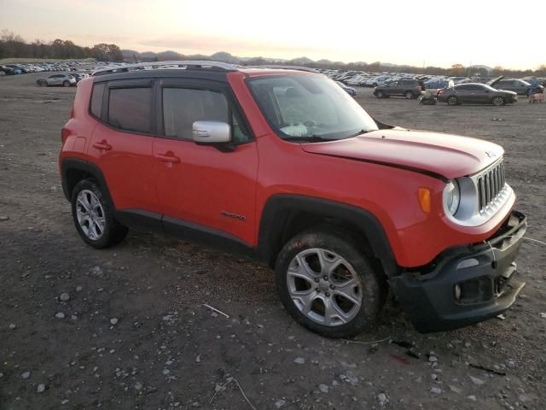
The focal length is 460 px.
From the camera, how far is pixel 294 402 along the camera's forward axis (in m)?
2.80

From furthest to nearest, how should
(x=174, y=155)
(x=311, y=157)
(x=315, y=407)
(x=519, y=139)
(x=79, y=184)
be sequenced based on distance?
(x=519, y=139) > (x=79, y=184) > (x=174, y=155) > (x=311, y=157) > (x=315, y=407)

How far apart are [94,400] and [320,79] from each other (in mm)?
3406

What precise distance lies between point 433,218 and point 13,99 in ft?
110

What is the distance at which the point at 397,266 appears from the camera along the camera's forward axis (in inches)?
117

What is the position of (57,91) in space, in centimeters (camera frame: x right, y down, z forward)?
(-1870, -981, 3991)

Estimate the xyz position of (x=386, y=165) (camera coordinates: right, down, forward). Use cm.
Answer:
(74, -26, 298)

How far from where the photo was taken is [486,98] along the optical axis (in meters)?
29.0

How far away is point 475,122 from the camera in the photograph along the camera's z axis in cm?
1906

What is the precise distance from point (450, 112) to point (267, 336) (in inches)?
949

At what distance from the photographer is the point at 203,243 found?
4055mm

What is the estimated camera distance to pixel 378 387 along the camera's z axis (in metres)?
2.92

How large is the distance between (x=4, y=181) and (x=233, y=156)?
656cm

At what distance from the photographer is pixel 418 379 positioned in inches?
118

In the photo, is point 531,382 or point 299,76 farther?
point 299,76

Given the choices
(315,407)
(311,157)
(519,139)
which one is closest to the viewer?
(315,407)

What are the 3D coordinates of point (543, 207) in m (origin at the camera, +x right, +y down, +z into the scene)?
(3.84, 0.03, 6.53)

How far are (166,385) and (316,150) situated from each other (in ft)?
6.14

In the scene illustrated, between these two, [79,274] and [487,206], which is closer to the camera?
[487,206]

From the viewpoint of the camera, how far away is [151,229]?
4.50 metres

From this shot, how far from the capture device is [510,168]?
927 cm

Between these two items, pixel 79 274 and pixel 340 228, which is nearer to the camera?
pixel 340 228

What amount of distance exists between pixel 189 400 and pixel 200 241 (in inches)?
60.2
